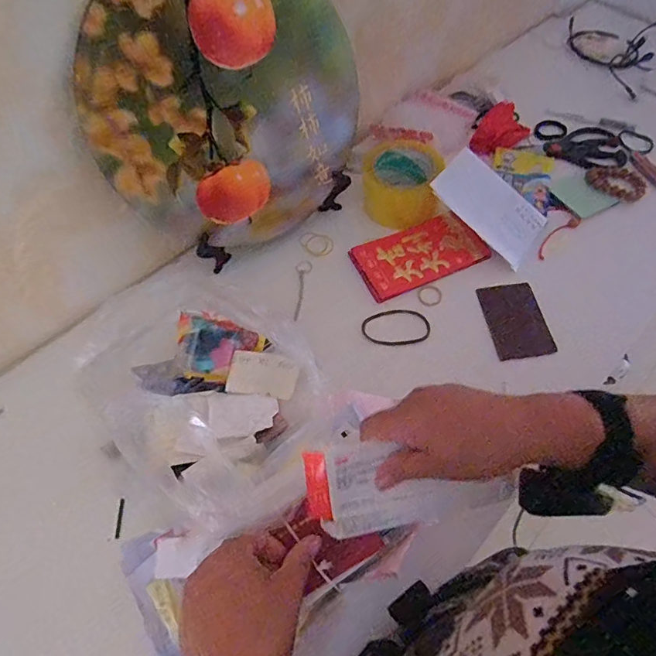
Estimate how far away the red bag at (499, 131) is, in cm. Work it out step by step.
Edges: (469, 148), (518, 117)
Actual span ≈ 8.8 cm
Apparent span = √((518 - 469)² + (148 - 117)²) = 58 px
Focal length ≈ 460 px
Depth = focal length · actual span / apparent span = 460 · 8.8 / 58 = 69.8 cm
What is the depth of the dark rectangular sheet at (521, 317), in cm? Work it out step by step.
Edges: (503, 285), (529, 358)
Actual span ≈ 9.2 cm
Apparent span = √((529 - 503)² + (358 - 285)²) = 77 px
Depth = focal length · actual span / apparent span = 460 · 9.2 / 77 = 55.0 cm
